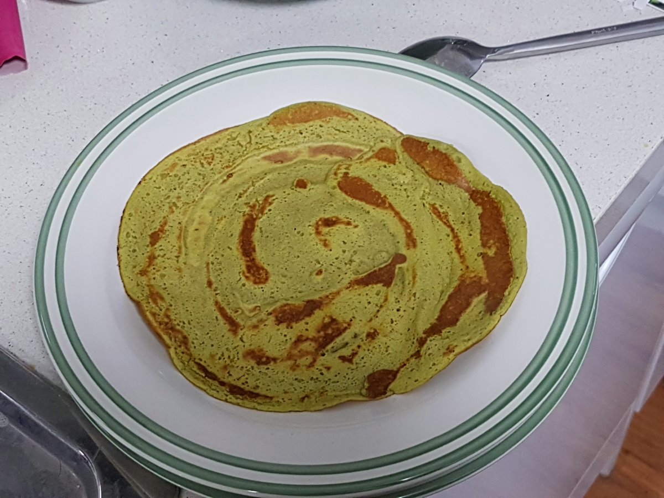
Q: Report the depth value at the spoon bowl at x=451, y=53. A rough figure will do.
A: 23 inches.
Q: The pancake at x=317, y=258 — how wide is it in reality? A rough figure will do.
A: 8 inches.
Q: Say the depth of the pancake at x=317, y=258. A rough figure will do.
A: 19 inches.
